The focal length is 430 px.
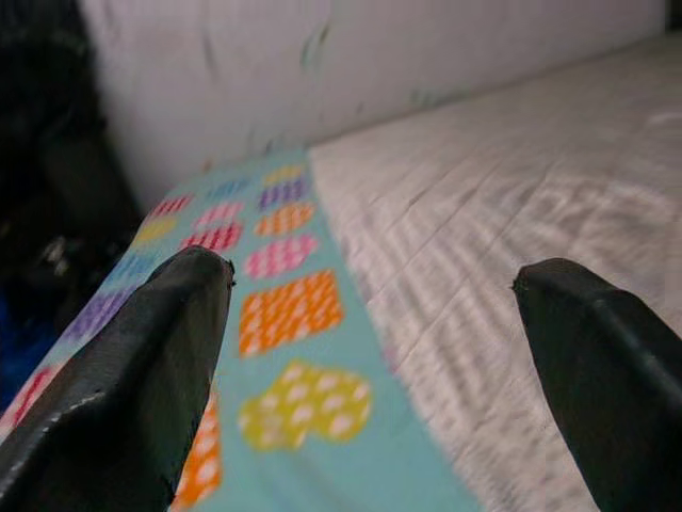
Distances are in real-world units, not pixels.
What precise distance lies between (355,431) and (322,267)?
0.304 meters

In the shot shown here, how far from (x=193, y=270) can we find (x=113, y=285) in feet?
2.650

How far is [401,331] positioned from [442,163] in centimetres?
51.4

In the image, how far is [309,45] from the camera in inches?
50.78

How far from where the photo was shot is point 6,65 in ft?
2.960

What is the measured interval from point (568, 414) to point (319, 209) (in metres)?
0.775

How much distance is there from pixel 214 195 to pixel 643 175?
916 millimetres

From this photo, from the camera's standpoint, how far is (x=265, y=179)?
1.121 m

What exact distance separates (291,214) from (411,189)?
24.1 cm

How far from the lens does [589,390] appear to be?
0.076 metres

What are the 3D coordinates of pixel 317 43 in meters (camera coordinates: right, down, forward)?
(-0.080, -0.631, 1.291)

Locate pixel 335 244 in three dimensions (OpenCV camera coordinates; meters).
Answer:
(-0.013, -0.012, 0.695)

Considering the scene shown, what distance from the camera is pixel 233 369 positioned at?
1.578ft

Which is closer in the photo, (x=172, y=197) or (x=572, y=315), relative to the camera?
(x=572, y=315)

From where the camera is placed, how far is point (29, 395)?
53.5 cm

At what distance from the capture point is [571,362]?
81 millimetres

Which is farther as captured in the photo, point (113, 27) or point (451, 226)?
point (113, 27)

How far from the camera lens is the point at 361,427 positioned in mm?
365

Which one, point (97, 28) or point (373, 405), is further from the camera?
point (97, 28)

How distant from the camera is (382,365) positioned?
42.5 centimetres

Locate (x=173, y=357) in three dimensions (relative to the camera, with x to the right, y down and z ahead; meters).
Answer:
(-0.027, 0.017, 0.068)

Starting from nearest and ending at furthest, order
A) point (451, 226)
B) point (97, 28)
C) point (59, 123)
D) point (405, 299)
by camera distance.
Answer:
point (405, 299) → point (451, 226) → point (59, 123) → point (97, 28)

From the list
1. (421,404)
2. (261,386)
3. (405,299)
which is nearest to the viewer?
(421,404)
